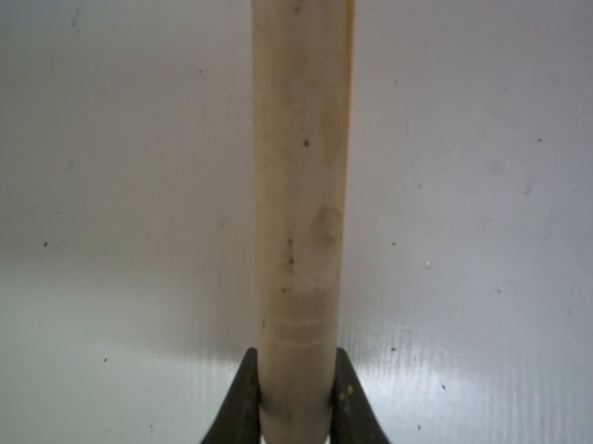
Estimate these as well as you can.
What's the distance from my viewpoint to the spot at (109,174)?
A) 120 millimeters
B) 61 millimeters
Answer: A) 120 millimeters
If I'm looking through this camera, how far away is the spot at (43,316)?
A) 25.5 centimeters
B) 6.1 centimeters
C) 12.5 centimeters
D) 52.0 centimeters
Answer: C) 12.5 centimeters
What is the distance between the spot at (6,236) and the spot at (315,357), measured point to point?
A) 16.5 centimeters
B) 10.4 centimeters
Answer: A) 16.5 centimeters
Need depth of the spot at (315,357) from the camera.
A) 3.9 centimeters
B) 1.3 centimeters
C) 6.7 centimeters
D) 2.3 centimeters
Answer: C) 6.7 centimeters
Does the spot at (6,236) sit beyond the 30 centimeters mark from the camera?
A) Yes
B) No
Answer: B) No
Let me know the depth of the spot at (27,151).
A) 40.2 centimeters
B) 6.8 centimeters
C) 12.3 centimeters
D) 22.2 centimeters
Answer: C) 12.3 centimeters
